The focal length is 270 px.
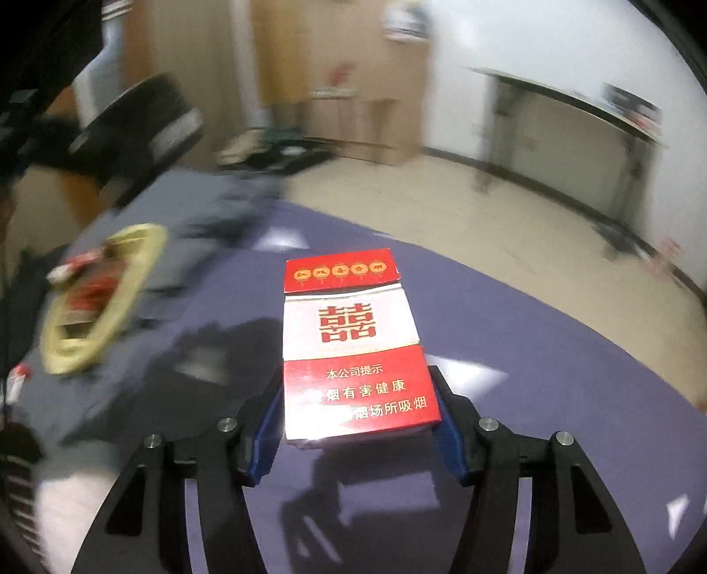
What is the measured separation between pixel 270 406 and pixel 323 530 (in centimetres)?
10.3

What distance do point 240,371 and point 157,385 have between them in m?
0.088

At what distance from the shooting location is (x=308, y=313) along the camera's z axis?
0.112 metres

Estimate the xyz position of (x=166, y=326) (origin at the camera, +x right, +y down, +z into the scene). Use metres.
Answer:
(-0.196, 0.018, 0.239)

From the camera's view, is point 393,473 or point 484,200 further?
point 484,200

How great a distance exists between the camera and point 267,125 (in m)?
1.828

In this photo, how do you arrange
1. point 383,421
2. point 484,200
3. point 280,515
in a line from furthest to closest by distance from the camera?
point 484,200 → point 280,515 → point 383,421

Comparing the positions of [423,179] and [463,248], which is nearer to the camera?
[463,248]

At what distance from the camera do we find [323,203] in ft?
4.165

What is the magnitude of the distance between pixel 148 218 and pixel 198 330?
416 mm

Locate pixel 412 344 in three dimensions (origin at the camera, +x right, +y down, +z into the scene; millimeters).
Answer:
(21, 13, 103)

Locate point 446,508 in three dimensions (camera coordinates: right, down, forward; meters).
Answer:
(0.053, 0.117, 0.125)

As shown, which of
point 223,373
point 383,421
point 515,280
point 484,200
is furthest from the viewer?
point 484,200

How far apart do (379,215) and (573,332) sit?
1054 mm

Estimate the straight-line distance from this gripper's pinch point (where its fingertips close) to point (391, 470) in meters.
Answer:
0.065

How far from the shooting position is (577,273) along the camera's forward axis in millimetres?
858

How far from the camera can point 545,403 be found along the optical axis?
0.158 metres

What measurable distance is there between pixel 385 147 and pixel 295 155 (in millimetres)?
569

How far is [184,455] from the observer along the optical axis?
2.52 inches

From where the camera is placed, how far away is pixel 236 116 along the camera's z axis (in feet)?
5.441

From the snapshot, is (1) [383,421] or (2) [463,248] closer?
(1) [383,421]

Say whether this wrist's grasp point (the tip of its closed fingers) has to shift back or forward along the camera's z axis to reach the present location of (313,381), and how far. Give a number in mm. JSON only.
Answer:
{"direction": "back", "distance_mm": 34}

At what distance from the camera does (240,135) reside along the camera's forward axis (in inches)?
64.78

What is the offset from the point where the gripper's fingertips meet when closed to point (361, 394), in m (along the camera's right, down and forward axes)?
(0.001, -0.007, -0.037)

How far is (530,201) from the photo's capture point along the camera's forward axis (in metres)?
1.235

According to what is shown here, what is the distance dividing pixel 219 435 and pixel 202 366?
16.0 centimetres

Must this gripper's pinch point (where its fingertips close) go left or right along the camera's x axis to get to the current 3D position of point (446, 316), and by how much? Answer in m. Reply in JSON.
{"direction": "right", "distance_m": 0.072}
